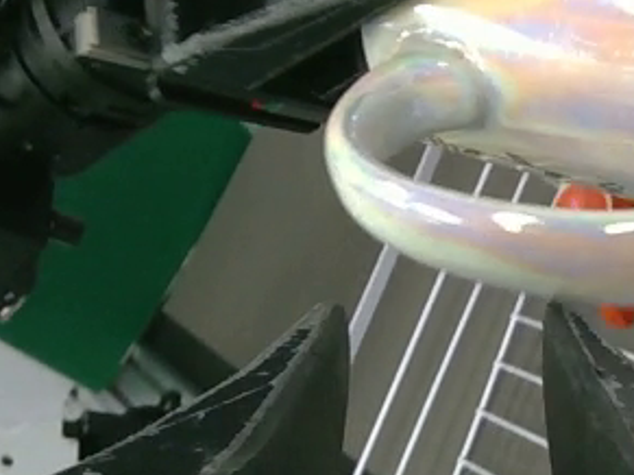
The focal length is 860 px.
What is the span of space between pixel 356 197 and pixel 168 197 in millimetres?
691

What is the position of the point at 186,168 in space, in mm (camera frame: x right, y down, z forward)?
(-118, -64, 821)

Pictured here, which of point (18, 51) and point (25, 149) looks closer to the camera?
point (18, 51)

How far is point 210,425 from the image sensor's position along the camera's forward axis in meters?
0.095

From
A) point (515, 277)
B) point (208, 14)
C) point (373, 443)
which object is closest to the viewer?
point (515, 277)

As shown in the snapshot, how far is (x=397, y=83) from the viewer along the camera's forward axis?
157mm

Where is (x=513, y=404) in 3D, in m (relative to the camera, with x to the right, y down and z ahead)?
(0.115, 0.098, 0.492)

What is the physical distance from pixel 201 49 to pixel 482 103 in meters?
0.061

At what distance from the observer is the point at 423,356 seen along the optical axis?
0.557 metres

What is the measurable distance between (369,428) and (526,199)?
183 mm

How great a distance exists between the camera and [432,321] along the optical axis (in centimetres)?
56.4

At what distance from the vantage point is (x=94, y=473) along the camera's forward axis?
82mm

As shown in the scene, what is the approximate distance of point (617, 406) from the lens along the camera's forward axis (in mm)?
93

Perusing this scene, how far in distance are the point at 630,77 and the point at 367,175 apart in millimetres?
46

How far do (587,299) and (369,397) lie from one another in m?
0.469

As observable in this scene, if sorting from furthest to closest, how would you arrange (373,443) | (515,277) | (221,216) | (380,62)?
1. (221,216)
2. (373,443)
3. (380,62)
4. (515,277)

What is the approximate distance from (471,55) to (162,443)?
0.314ft

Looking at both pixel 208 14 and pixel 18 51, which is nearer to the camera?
pixel 208 14

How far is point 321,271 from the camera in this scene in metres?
0.668

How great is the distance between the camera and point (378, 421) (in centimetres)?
56.3

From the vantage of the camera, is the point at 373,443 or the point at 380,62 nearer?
the point at 380,62

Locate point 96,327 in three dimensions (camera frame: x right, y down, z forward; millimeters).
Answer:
(-189, 79, 796)

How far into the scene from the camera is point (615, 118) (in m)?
0.138
